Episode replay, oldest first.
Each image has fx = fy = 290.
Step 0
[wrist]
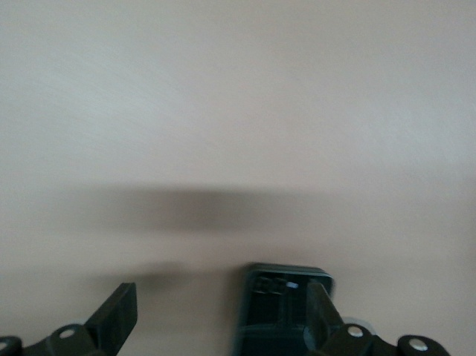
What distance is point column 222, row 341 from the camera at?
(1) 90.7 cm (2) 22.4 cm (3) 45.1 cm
(2) 22.4 cm
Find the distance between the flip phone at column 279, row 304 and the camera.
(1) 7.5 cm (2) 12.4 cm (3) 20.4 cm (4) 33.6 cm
(3) 20.4 cm
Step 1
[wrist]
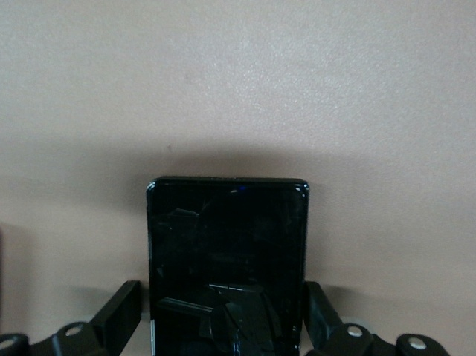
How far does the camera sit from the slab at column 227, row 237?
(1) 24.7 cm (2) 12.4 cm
(2) 12.4 cm
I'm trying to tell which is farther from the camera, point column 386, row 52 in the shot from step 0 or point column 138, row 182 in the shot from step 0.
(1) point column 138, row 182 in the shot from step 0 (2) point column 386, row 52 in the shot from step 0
(2) point column 386, row 52 in the shot from step 0
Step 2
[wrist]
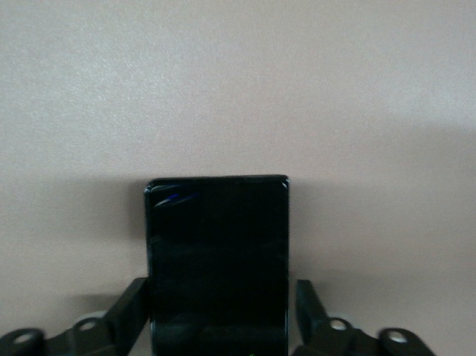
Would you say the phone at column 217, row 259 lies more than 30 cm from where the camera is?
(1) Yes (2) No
(2) No
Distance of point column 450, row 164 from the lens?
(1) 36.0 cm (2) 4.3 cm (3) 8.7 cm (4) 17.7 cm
(4) 17.7 cm
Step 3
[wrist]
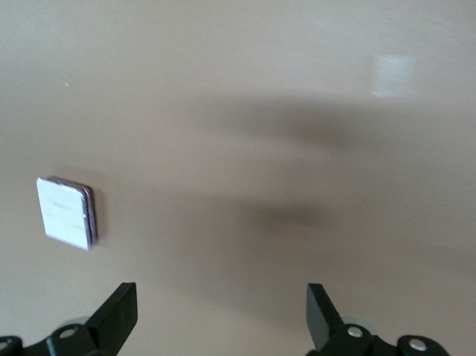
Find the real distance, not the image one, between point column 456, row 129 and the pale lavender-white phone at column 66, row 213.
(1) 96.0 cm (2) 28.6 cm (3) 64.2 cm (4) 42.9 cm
(4) 42.9 cm
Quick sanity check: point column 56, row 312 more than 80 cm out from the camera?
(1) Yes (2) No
(2) No
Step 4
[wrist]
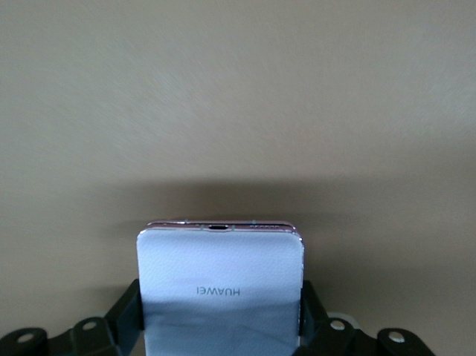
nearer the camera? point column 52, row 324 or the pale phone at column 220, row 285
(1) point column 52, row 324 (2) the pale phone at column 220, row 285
(2) the pale phone at column 220, row 285
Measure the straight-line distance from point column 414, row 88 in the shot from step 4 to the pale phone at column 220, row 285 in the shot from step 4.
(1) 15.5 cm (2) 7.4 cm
(1) 15.5 cm
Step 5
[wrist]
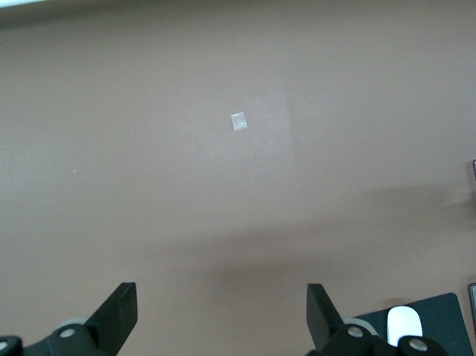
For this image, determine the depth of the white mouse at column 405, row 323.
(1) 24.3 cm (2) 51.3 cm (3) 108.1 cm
(2) 51.3 cm
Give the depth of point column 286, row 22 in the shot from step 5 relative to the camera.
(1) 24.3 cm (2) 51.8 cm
(2) 51.8 cm
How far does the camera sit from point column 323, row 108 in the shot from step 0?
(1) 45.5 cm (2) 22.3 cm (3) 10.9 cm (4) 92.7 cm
(2) 22.3 cm
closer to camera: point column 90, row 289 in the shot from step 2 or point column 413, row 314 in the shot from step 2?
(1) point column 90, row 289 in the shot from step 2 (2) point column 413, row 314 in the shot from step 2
(1) point column 90, row 289 in the shot from step 2
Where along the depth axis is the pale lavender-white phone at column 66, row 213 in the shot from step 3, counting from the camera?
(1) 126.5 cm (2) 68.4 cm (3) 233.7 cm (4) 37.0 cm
(4) 37.0 cm
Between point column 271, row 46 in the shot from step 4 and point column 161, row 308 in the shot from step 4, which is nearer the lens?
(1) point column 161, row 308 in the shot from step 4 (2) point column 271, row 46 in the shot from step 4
(1) point column 161, row 308 in the shot from step 4
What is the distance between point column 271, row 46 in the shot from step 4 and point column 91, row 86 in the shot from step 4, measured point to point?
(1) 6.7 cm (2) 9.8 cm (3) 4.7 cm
(2) 9.8 cm
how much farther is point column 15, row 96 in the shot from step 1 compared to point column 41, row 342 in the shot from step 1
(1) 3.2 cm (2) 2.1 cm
(2) 2.1 cm
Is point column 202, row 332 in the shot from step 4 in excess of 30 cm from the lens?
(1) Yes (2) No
(2) No
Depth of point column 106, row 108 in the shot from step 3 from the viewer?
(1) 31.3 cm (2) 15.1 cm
(1) 31.3 cm
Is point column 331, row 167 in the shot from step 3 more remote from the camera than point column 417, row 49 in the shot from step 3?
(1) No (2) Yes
(2) Yes
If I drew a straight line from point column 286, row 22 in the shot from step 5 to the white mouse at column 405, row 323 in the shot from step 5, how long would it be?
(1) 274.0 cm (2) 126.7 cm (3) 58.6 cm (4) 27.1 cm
(3) 58.6 cm
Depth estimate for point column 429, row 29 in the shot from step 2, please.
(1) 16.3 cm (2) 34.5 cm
(1) 16.3 cm
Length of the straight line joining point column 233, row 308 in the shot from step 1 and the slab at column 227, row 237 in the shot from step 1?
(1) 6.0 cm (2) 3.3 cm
(2) 3.3 cm
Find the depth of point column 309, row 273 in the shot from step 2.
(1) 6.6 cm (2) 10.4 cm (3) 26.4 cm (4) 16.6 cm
(4) 16.6 cm
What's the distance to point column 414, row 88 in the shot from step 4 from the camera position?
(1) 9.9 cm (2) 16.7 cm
(2) 16.7 cm
